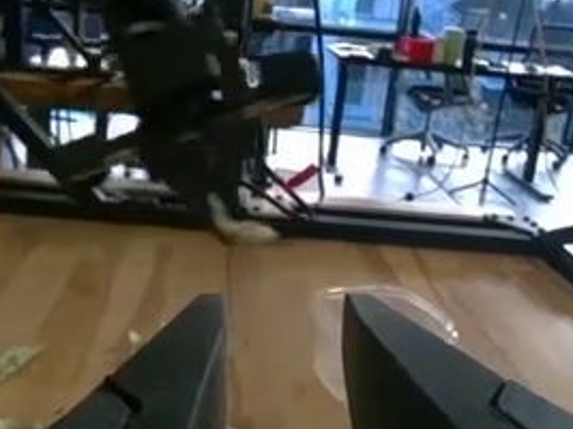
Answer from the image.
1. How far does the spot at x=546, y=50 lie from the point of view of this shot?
Seen from the camera, the spot at x=546, y=50 lies at a depth of 4.47 metres.
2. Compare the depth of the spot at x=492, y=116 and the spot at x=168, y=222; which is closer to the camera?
When the spot at x=492, y=116 and the spot at x=168, y=222 are compared by distance to the camera, the closer is the spot at x=168, y=222.
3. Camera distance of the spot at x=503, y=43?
From where the picture was taken, the spot at x=503, y=43 is about 4.45 metres away.
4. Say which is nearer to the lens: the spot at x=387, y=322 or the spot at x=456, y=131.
In this photo, of the spot at x=387, y=322 and the spot at x=456, y=131, the one closer to the camera is the spot at x=387, y=322.
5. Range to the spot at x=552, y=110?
The spot at x=552, y=110 has a depth from the camera of 4.21 metres.
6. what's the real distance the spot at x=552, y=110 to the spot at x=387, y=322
Measured in 3D, the distance from the spot at x=552, y=110 to the spot at x=387, y=322 is 4.43 metres.
